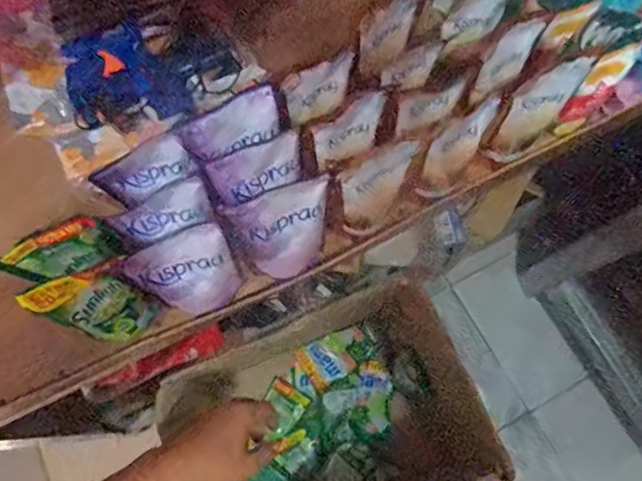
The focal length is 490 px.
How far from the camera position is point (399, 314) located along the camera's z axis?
2.978ft

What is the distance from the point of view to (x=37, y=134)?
27.47 inches

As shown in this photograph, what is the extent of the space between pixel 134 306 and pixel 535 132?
53.2cm

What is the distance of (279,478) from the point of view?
2.663 feet

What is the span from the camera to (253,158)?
0.509m

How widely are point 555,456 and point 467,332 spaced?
38.1cm

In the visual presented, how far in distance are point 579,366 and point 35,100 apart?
137.6cm

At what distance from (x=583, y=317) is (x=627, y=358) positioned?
0.457 ft

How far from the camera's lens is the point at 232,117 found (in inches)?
20.91

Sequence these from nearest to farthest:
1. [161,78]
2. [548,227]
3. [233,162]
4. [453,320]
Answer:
[233,162] → [161,78] → [548,227] → [453,320]

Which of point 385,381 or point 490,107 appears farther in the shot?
point 385,381

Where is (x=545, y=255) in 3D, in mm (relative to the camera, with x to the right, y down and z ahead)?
(605, 40, 1334)

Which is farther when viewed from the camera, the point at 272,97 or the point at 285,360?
the point at 285,360

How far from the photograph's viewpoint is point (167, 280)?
0.521m

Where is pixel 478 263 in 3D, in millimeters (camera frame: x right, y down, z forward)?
(460, 69, 1449)

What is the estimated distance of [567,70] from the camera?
1.793 feet

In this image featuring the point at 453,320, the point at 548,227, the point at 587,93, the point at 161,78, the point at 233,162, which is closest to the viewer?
the point at 233,162

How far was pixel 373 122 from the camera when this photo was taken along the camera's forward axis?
569mm

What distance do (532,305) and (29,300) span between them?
1.277 meters

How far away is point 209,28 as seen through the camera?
70.1 cm

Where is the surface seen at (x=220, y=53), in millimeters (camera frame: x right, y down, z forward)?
(-146, -271, 717)

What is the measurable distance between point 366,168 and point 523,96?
21.0cm
